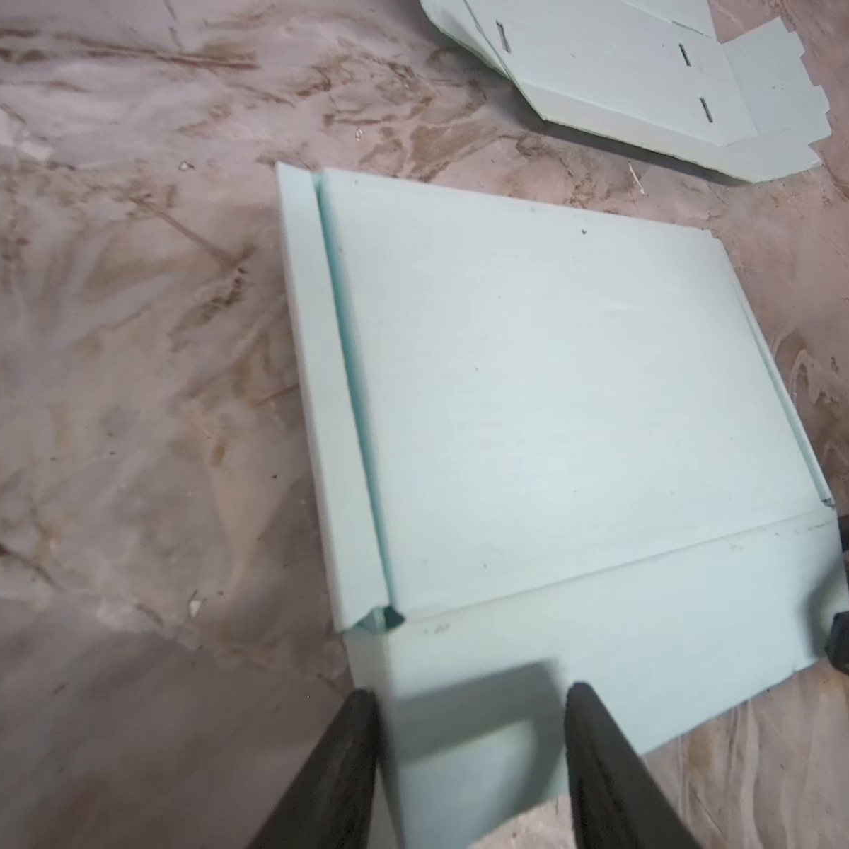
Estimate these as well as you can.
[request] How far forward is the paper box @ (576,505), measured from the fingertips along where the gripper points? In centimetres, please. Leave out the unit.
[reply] 3.3
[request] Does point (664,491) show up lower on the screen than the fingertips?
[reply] no
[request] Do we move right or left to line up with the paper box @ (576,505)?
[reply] right
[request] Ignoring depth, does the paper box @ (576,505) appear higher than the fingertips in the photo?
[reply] yes
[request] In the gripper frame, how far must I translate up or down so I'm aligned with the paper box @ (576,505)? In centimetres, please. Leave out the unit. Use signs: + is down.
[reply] -2.5
